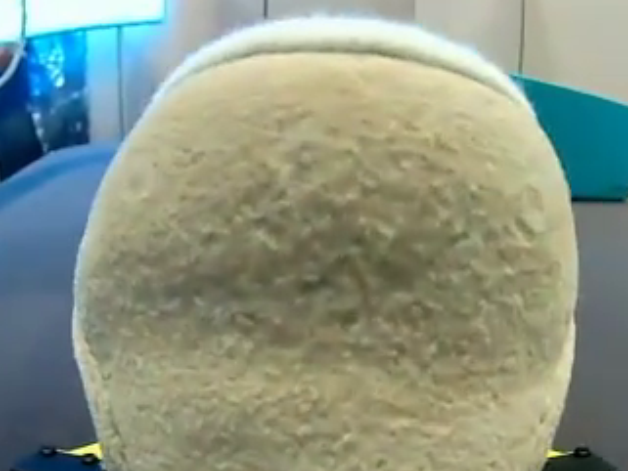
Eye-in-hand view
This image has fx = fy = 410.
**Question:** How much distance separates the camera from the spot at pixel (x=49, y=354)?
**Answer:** Around 0.170 meters.

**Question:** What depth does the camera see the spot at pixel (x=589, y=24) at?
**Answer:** Around 1.734 meters.

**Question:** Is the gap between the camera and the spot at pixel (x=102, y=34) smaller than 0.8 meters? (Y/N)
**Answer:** N.

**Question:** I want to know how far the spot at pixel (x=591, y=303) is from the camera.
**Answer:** Around 0.222 meters.

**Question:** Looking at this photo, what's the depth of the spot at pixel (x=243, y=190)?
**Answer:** Around 0.043 meters.

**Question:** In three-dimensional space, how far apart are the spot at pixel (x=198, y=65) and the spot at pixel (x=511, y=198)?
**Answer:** Around 0.041 meters.

